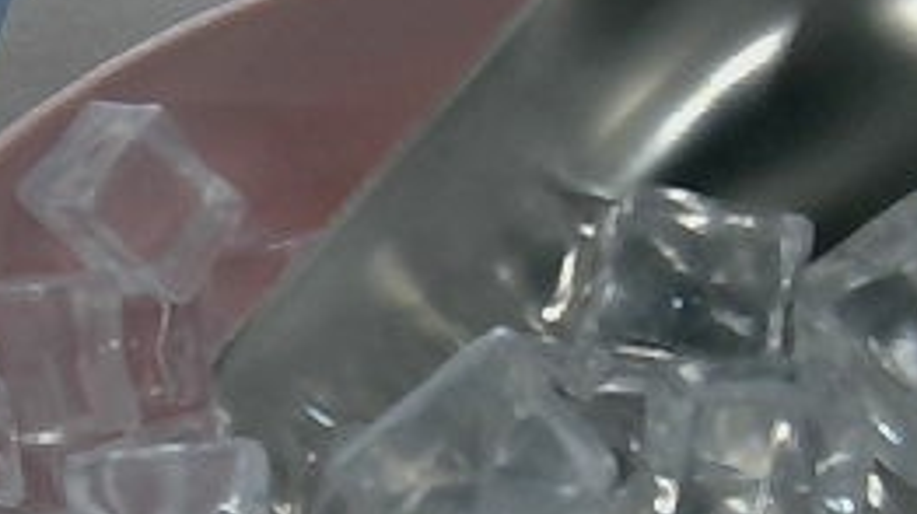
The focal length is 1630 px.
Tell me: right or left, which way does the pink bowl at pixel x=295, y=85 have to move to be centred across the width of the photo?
Right.
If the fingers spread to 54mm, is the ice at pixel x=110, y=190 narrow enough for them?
Yep.
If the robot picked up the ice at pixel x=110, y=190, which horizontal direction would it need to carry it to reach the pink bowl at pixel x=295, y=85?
Right.
